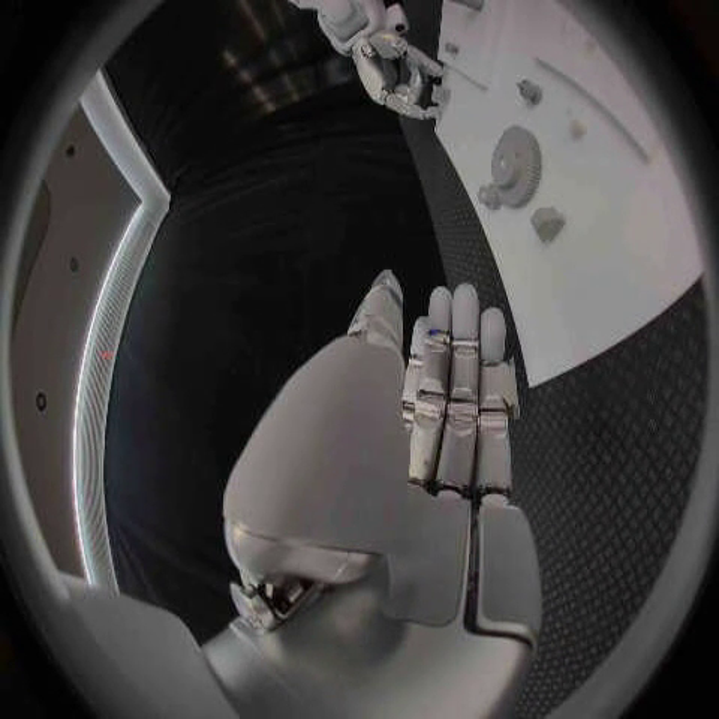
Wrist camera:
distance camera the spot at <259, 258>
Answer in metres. 0.787 metres
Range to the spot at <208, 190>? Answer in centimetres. 106.1 centimetres
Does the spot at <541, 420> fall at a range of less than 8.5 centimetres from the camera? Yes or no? no
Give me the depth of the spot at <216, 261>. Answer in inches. 31.9 inches
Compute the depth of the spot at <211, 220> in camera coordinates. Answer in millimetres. 928 millimetres
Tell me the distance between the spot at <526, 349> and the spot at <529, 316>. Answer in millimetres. 23 millimetres
